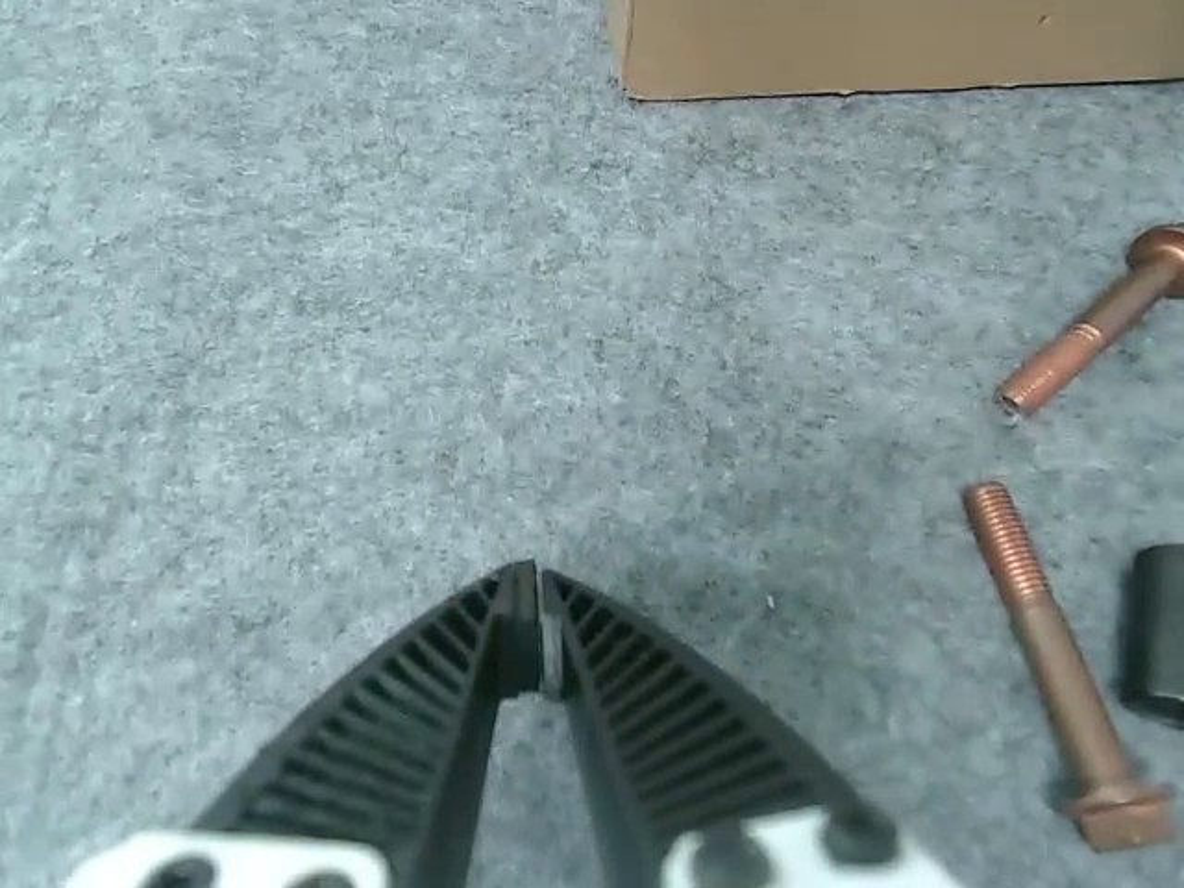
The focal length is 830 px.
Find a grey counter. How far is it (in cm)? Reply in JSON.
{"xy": [280, 276], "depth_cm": 21.1}
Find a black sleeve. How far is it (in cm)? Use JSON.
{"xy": [1159, 629], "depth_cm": 16.8}
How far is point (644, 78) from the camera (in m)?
0.239
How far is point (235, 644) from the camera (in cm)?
17.0
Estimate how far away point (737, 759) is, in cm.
8.7
